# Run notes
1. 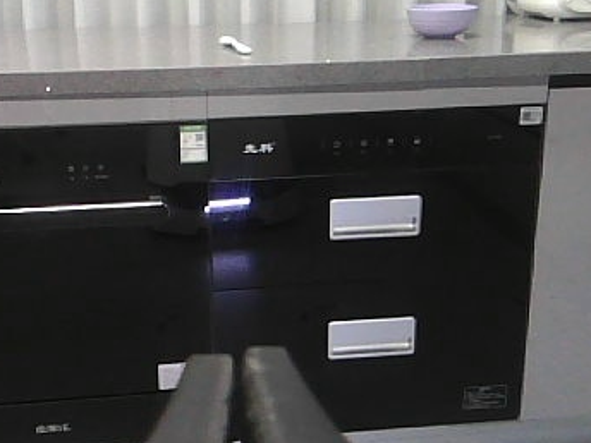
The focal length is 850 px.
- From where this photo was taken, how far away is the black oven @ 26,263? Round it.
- about 142 centimeters
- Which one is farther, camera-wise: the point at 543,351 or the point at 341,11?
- the point at 341,11
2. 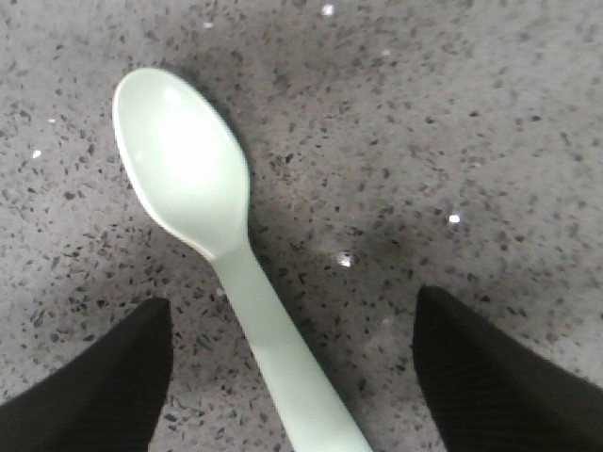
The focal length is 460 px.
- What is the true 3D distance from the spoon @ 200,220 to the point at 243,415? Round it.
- about 6 centimeters
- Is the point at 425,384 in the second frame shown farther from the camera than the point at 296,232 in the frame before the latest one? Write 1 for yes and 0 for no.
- 0
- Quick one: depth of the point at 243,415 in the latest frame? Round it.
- about 15 centimeters
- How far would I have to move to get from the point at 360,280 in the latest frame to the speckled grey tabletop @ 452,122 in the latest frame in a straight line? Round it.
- about 6 centimeters
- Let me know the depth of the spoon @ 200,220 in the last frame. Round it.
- about 14 centimeters
